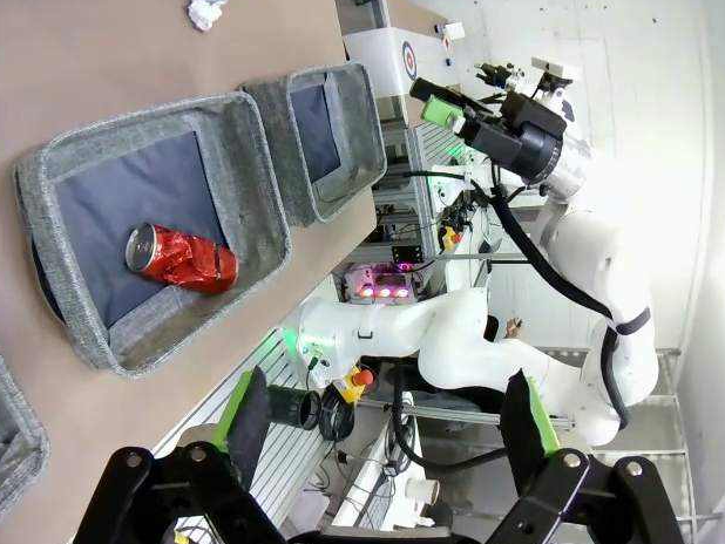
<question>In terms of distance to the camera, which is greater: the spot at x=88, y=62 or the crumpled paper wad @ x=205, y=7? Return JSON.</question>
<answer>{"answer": "crumpled paper wad @ x=205, y=7"}</answer>
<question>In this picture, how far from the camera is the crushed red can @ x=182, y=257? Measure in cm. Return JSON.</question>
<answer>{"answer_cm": 45.3}</answer>
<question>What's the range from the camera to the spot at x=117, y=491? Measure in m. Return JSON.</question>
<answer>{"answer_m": 0.079}</answer>
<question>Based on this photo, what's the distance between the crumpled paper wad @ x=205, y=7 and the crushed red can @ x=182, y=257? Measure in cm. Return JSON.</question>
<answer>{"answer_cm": 37.4}</answer>
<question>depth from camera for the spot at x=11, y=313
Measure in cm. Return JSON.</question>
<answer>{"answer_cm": 30.2}</answer>
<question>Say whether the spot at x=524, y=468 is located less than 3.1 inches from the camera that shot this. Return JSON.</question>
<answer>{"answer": false}</answer>
